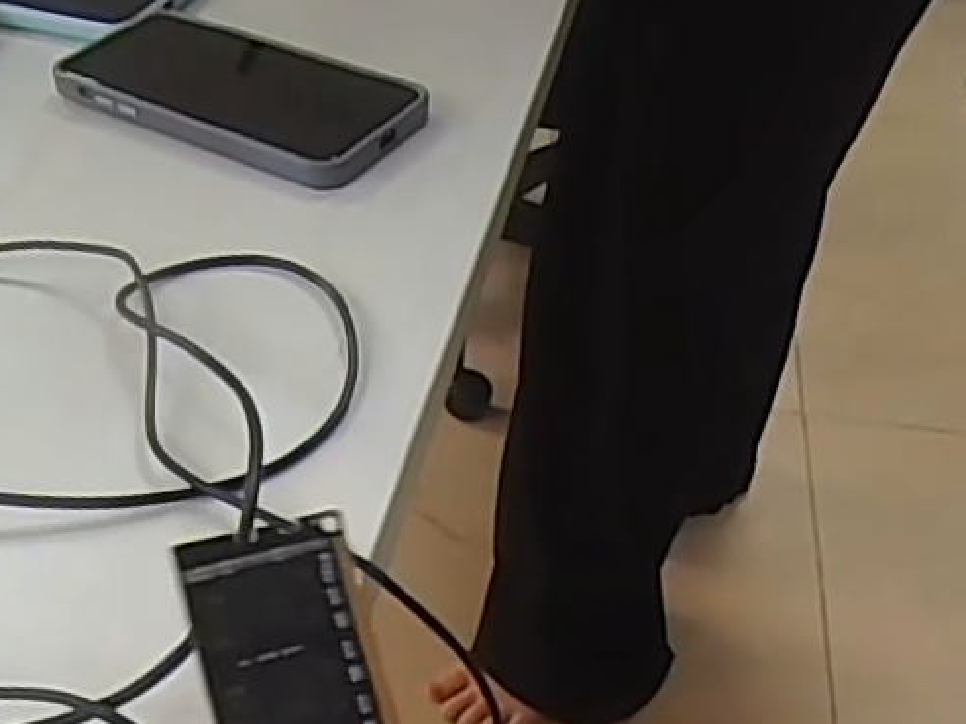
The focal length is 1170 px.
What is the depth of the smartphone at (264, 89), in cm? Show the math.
Edges: (75, 52), (396, 148)
Actual span across the view ≈ 15.1 cm
Span in the image = √((396 - 75)² + (148 - 52)²) = 335 px
Depth = focal length × actual span / span in the image = 1170 × 15.1 / 335 = 52.7 cm
